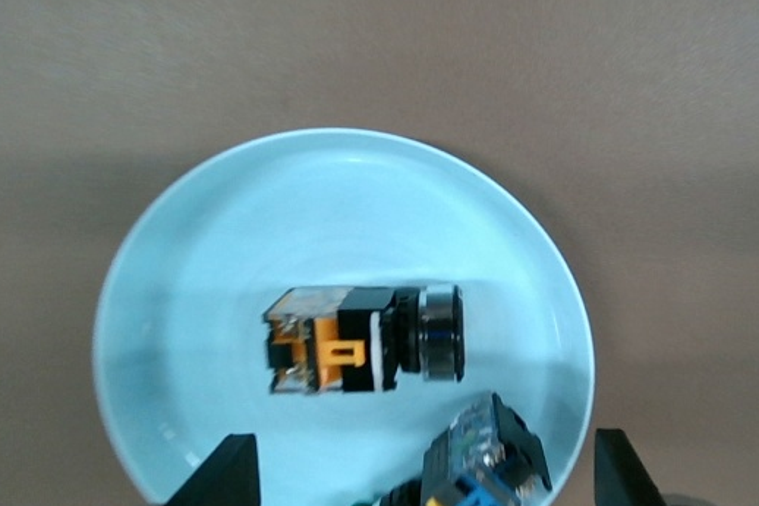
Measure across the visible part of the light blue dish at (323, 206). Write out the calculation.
Actual size ≈ 18.3 cm
Edge pixels: (94, 351), (592, 351)
Apparent size = 592 - 94 = 498 px
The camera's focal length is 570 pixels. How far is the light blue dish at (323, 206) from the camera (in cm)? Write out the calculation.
Depth = focal length · actual size / apparent size = 570 · 18.3 / 498 = 20.9 cm
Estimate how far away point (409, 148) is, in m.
0.196
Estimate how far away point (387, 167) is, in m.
0.209
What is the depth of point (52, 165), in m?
0.216
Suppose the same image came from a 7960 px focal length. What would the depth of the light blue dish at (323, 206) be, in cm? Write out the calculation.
Depth = focal length · actual size / apparent size = 7960 · 18.3 / 498 = 292.5 cm
